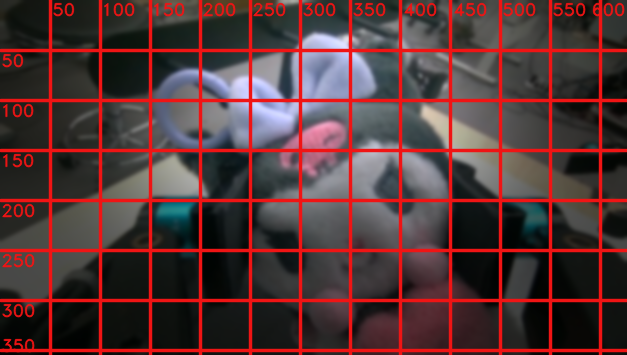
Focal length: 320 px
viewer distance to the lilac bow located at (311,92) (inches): 4
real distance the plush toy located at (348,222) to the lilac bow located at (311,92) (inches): 2
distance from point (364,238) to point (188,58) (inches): 5
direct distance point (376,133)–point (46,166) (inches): 53
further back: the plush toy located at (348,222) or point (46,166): point (46,166)
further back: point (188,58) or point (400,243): point (188,58)
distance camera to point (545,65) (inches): 118
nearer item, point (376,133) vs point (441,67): point (376,133)
